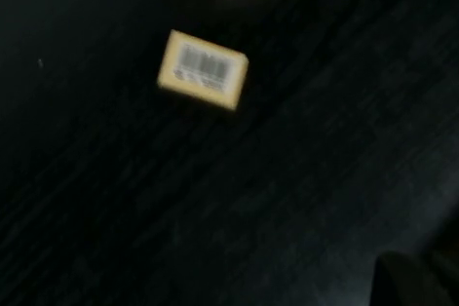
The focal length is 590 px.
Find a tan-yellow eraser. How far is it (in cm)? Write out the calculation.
Pixel: (203, 70)
Opposite edges: (164, 57), (243, 83)
Size in the image = √((243 - 164)² + (83 - 57)²) = 83 px
True size ≈ 3.7 cm
Distance from the camera = focal length × true size / size in the image = 590 × 3.7 / 83 = 26.3 cm
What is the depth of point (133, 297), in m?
0.258
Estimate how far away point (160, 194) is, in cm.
26.0
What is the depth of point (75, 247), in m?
0.257
